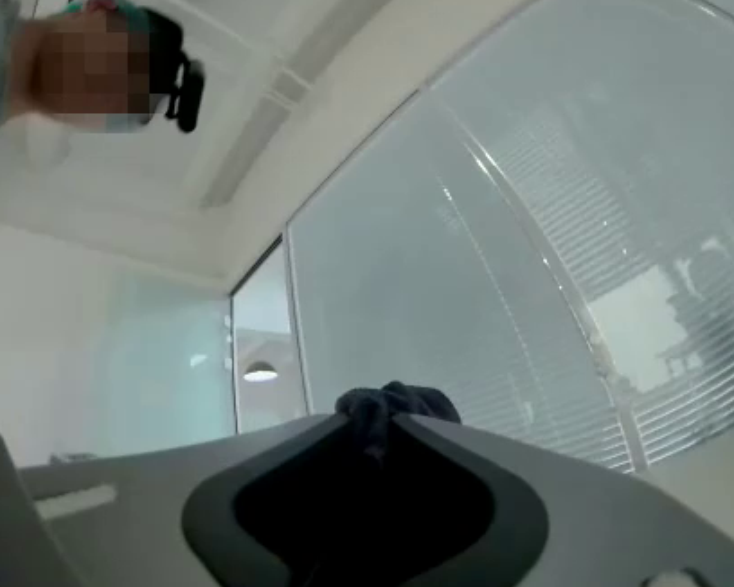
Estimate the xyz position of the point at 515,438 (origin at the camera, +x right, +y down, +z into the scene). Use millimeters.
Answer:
(371, 368, 590)

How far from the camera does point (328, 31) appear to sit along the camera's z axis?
1.35 meters

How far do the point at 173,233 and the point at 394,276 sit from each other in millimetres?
2097

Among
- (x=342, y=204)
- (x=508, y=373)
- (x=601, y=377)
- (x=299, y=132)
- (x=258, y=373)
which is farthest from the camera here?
(x=258, y=373)

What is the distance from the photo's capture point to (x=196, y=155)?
75.27 inches

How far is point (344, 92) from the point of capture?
141.0cm

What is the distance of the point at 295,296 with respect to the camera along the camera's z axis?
1394mm

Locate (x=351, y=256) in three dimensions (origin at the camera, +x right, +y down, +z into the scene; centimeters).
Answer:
(-6.6, -15.8, 115.2)

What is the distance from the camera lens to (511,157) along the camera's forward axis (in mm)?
710

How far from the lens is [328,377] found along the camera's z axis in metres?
1.12

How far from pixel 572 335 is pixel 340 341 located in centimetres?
81.9

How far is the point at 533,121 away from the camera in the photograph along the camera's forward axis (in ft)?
2.18

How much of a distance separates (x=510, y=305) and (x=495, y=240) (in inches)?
7.55

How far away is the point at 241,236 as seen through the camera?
203.7cm

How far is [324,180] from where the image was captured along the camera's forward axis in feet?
4.56

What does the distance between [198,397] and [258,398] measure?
44.1 cm

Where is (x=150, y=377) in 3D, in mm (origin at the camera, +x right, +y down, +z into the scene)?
(-1394, 549, 1452)

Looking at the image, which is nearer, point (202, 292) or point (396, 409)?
point (396, 409)

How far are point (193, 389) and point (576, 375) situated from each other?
205.8 centimetres

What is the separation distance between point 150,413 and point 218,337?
2.444 ft

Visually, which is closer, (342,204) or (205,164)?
(342,204)

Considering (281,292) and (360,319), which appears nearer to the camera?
(360,319)

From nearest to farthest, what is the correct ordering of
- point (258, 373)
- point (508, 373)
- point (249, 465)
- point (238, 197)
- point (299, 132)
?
1. point (249, 465)
2. point (508, 373)
3. point (299, 132)
4. point (258, 373)
5. point (238, 197)
